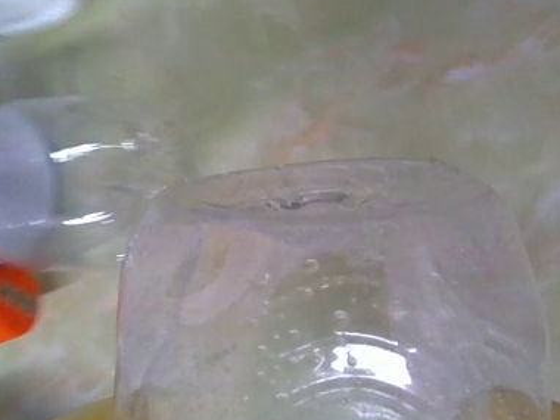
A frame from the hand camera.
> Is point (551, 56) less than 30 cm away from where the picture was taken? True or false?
true
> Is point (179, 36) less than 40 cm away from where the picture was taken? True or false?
true
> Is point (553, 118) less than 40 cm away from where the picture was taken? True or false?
true
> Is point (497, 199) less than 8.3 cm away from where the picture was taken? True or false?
false
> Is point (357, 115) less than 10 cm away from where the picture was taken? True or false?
false
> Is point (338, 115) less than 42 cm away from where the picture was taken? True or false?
true
